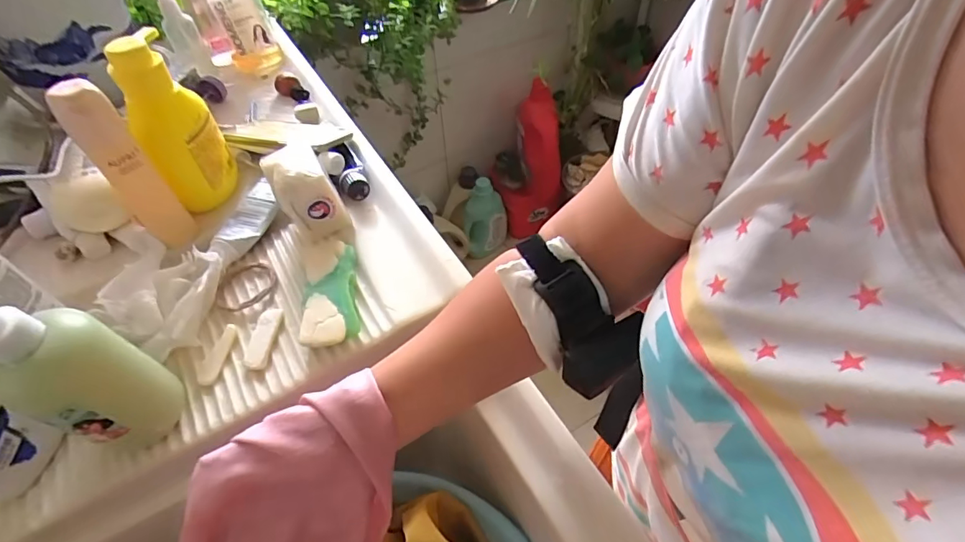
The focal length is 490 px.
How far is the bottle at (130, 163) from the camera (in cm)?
45.0
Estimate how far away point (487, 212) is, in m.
1.660
